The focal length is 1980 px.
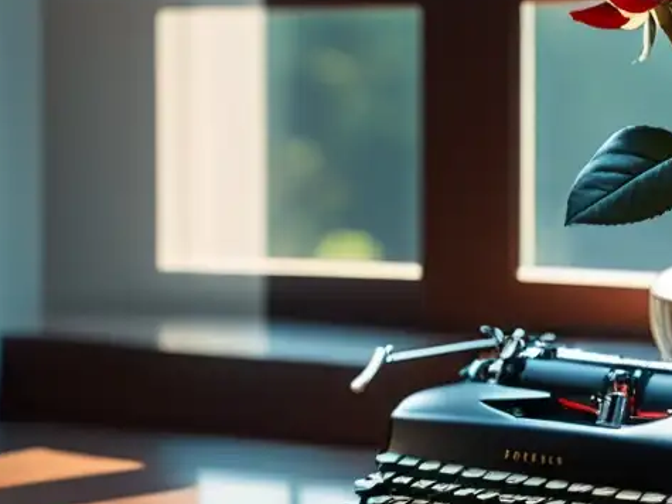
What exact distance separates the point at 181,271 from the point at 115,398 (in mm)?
286

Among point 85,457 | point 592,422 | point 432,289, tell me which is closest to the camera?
point 592,422

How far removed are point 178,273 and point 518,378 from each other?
946mm

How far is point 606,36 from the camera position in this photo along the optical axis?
2199mm

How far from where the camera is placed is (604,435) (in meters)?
1.36

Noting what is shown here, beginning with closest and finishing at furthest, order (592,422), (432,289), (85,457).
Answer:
1. (592,422)
2. (85,457)
3. (432,289)

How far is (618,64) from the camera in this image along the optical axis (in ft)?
7.21

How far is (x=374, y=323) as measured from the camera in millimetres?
2286

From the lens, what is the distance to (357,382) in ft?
4.91

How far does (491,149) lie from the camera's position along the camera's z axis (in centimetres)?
221

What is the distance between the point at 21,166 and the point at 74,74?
0.52ft

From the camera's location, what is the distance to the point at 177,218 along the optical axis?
2431 mm

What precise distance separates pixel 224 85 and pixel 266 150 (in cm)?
9

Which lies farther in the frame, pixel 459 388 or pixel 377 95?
pixel 377 95

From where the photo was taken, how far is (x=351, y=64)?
2.35m

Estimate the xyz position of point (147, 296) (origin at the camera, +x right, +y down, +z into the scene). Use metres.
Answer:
(-0.23, 0.05, 2.41)

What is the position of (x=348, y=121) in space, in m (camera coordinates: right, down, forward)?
(0.01, -0.15, 2.36)

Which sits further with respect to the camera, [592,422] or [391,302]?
[391,302]

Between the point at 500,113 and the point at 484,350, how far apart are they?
11.5 inches

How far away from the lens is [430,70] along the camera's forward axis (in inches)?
87.9

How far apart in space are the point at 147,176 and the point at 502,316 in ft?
1.59

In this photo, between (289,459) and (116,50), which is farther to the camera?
(116,50)

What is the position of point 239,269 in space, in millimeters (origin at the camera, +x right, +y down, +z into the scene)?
(-116, 21, 2391)
